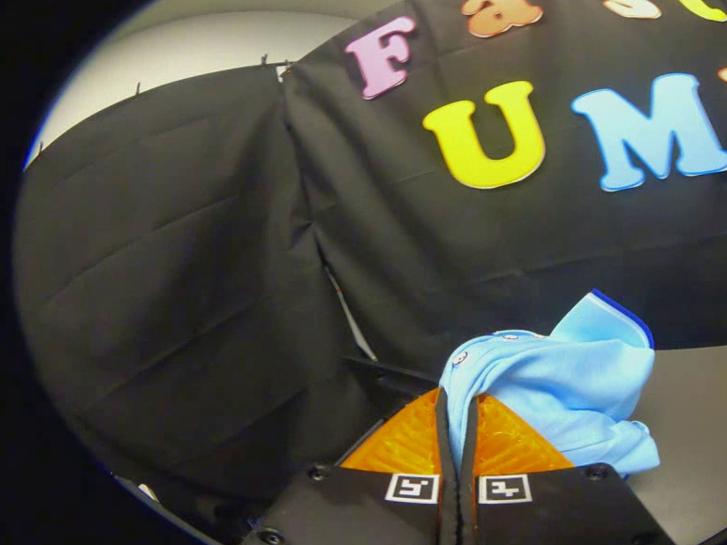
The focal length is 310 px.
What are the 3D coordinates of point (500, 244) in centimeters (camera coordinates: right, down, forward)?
(37.1, -8.9, 77.9)

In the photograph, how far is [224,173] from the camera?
3.070 ft

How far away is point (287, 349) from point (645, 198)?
3.693 ft

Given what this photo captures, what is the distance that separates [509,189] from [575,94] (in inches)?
13.89

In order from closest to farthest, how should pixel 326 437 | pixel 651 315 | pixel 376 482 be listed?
pixel 376 482 < pixel 651 315 < pixel 326 437

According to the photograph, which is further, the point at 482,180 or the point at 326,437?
the point at 326,437

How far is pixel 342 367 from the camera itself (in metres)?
1.013

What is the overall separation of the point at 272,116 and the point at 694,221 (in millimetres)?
1429

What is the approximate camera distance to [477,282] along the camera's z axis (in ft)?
2.798

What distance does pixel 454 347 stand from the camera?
3.138 ft

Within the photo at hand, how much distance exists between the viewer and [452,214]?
2.736 feet

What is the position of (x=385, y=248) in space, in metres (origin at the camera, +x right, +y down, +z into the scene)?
(0.065, -0.085, 0.956)

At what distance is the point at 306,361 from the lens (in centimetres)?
97.3

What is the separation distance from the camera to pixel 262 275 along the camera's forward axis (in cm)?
95.8

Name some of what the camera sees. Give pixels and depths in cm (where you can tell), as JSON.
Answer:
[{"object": "light blue garment", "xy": [556, 385]}, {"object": "black cloth wall", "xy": [165, 296]}, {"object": "small square black-and-white marker", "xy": [412, 489], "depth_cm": 6.4}]

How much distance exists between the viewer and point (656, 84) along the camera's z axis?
0.325 meters

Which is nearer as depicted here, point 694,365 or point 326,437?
point 694,365

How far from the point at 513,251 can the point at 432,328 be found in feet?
1.292
